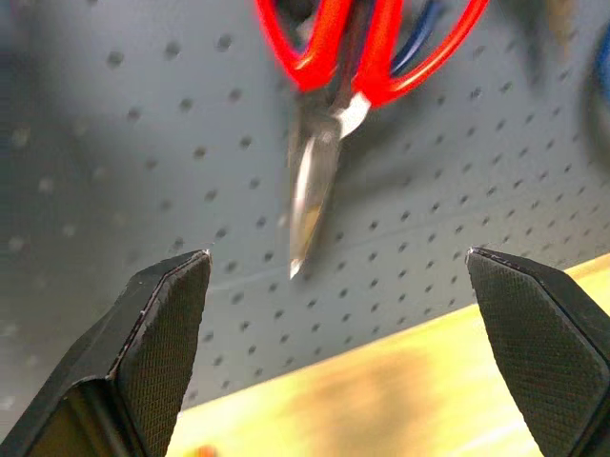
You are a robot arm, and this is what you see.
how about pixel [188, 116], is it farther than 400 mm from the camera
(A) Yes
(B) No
(B) No
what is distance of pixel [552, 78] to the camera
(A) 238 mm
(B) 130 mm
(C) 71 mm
(A) 238 mm
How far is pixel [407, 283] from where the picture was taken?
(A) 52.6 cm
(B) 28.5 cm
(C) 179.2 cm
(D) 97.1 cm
(B) 28.5 cm
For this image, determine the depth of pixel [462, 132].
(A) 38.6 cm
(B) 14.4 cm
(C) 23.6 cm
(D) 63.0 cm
(C) 23.6 cm
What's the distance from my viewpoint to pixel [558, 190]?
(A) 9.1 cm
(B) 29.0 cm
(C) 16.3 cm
(B) 29.0 cm
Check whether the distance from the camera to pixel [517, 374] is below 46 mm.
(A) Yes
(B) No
(B) No
